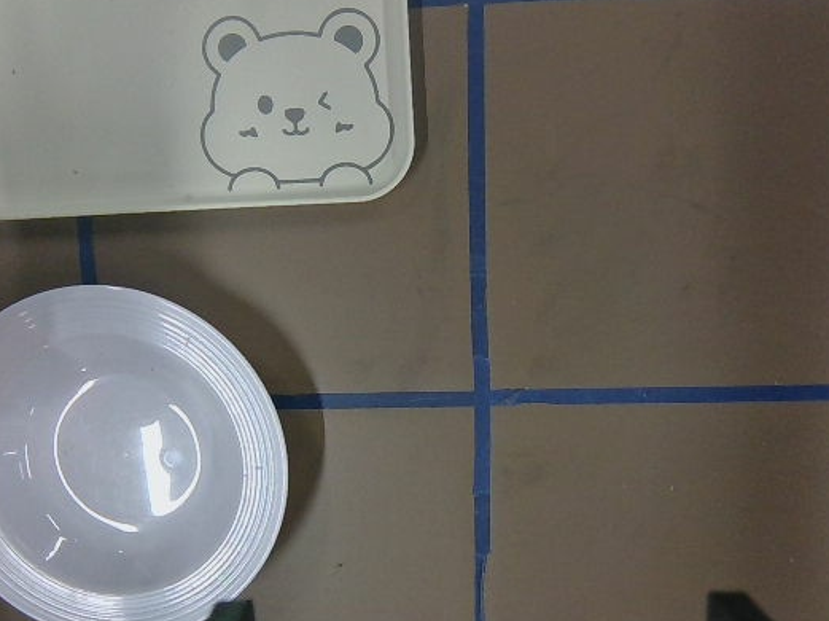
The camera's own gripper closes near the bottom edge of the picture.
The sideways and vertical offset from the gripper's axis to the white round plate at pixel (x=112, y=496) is 8.4 inches to the left and 2.9 inches down.
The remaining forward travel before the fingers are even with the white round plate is 12.2 inches.
